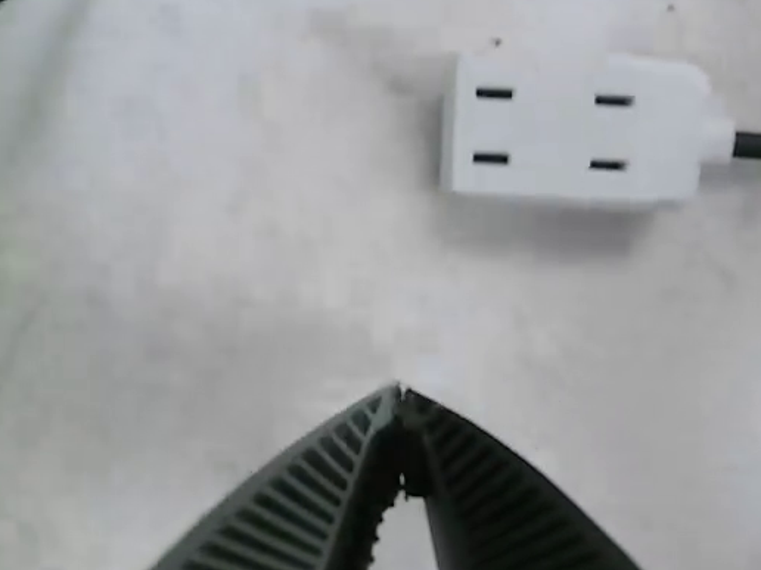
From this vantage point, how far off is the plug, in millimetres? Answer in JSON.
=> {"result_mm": 139}
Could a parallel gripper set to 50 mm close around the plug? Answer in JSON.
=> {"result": true}
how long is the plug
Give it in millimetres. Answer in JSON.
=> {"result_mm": 60}
